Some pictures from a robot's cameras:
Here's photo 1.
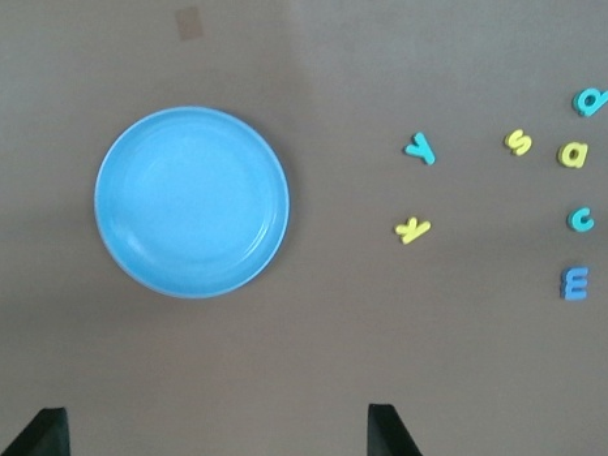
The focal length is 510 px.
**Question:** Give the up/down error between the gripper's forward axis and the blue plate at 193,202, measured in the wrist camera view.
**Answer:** 2.1 inches up.

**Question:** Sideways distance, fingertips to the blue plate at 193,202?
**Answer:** 2.0 inches to the left.

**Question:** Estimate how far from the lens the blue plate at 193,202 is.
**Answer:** 21.1 inches.

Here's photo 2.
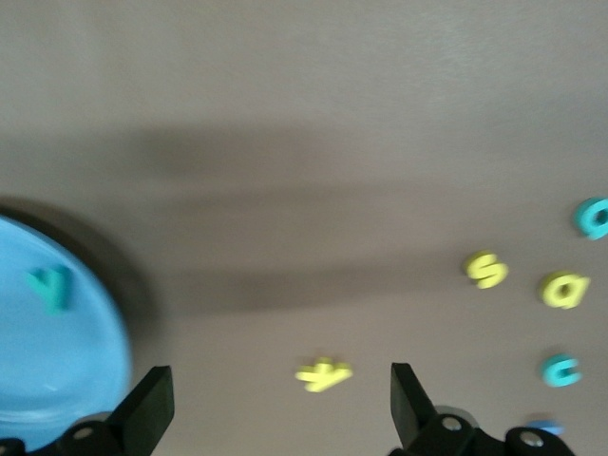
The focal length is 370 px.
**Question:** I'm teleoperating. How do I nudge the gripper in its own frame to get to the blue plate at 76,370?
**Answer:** 6.4 inches to the left, 2.0 inches down and 4.1 inches forward.

